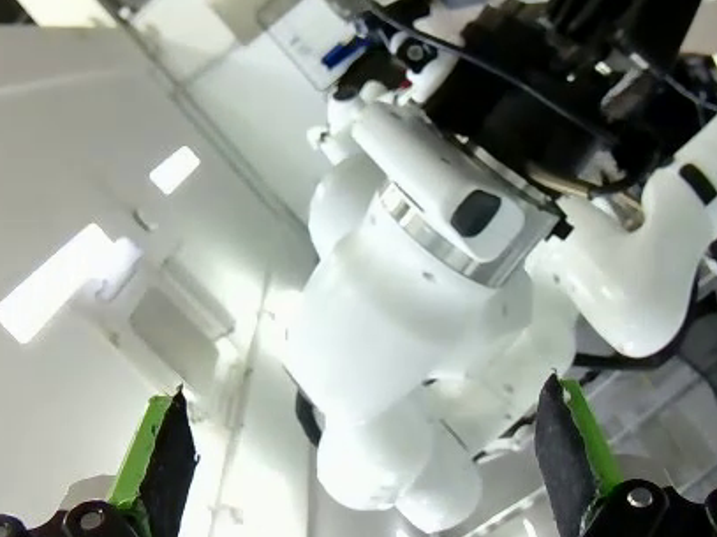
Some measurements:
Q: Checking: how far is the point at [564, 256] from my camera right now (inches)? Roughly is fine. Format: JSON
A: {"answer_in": 29}
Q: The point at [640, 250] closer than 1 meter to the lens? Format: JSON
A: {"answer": true}
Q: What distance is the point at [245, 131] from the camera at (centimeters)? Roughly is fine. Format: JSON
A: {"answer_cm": 567}
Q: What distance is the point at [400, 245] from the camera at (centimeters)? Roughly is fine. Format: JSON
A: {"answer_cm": 32}
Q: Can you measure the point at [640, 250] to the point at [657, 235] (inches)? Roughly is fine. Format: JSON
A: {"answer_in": 1}
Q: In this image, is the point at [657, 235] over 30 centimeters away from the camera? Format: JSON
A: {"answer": true}
